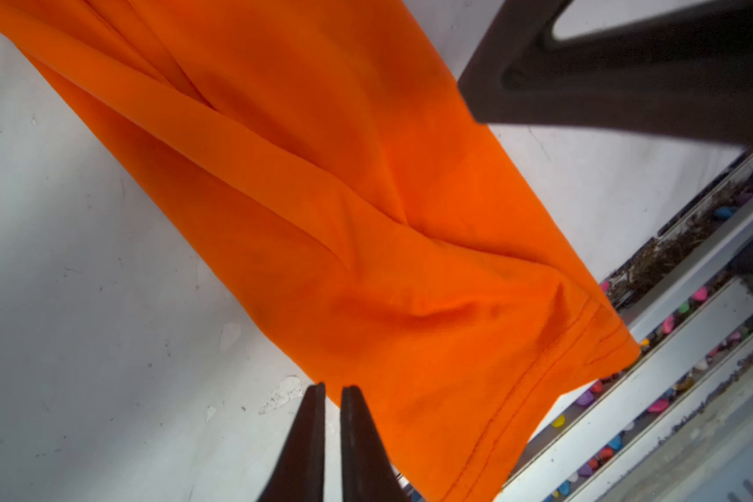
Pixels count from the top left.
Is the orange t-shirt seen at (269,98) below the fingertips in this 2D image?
No.
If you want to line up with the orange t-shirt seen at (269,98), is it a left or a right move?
Looks like left.
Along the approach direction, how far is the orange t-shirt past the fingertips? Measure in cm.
That'd be 11.0 cm.
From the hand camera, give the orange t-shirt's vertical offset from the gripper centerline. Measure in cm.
Jog 7.8 cm up.
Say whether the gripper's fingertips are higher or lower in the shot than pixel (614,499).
The gripper's fingertips are higher in the shot.
